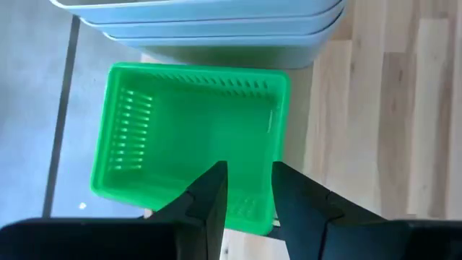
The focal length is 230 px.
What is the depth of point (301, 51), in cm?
18.4
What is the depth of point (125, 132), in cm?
22.4
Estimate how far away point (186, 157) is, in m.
0.247
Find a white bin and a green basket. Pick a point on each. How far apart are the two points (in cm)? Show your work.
White bin: pixel (99, 11), depth ~ 14.4 cm
Green basket: pixel (193, 115), depth ~ 24.9 cm
Offset across the image ~ 7.1 cm
Depth offset = 24.9 - 14.4 = 10.5 cm
Straight-line distance = sqrt(offset across the image**2 + depth offset**2) = sqrt(7.1**2 + 10.5**2) = 12.7 cm
